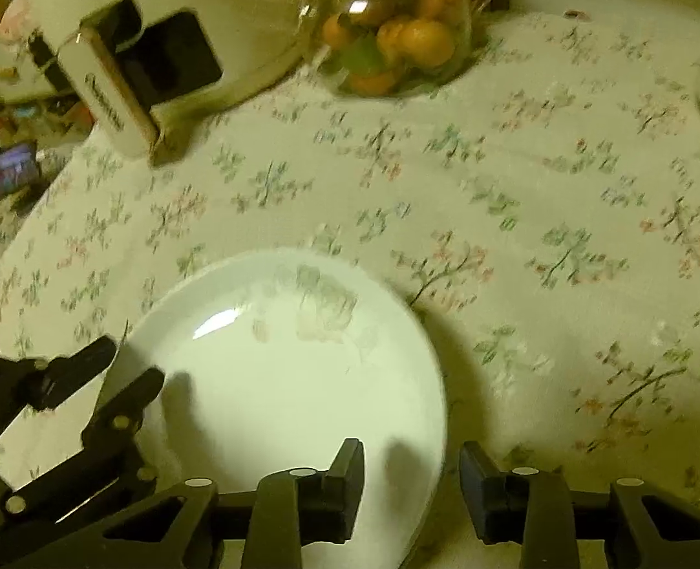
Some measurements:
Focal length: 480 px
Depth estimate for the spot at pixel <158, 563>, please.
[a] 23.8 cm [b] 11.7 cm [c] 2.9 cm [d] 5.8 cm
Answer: [d]
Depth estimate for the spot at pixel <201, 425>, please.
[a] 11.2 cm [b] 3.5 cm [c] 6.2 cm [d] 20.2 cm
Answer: [d]
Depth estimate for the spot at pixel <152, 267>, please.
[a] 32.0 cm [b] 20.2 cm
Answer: [a]
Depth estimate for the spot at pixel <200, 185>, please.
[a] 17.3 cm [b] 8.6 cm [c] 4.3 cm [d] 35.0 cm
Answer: [d]
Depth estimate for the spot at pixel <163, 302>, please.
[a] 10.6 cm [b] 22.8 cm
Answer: [b]
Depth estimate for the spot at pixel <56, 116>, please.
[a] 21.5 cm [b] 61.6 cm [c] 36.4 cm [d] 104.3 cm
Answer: [d]
